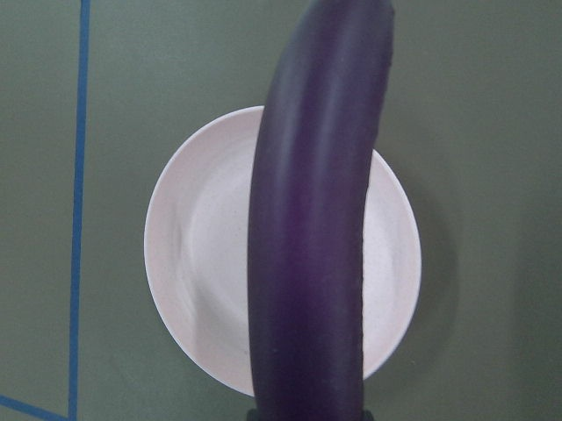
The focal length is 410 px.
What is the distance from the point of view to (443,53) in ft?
0.873

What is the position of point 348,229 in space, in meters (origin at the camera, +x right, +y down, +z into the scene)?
(0.020, 0.005, 0.119)

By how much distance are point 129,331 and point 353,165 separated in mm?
309

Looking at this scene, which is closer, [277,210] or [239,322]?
[277,210]

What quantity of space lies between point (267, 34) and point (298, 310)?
24.9 centimetres

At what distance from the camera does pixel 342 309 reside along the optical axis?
119 mm

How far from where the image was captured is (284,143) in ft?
0.387

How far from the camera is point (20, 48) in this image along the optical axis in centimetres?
38.8

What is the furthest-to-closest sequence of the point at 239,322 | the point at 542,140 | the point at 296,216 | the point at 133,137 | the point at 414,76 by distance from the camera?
1. the point at 133,137
2. the point at 239,322
3. the point at 414,76
4. the point at 542,140
5. the point at 296,216

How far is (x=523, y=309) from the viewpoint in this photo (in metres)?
0.257

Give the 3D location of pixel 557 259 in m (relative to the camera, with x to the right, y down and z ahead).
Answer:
(0.170, 0.029, 0.250)

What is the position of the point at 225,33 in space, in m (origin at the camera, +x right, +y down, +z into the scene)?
(-0.043, -0.139, 0.317)

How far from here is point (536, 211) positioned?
9.93 inches

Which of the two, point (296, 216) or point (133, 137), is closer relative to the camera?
point (296, 216)

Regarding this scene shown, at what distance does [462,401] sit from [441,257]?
0.097 m

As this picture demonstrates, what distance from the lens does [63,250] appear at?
0.380m

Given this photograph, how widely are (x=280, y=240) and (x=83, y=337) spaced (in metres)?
0.334

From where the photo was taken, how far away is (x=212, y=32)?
32.1 centimetres

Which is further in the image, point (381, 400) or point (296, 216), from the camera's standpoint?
point (381, 400)

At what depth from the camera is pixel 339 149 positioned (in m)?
0.117

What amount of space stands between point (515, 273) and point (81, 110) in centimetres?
37.0

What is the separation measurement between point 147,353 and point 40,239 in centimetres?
15.5

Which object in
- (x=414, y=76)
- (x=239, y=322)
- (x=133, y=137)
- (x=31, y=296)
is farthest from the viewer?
(x=31, y=296)
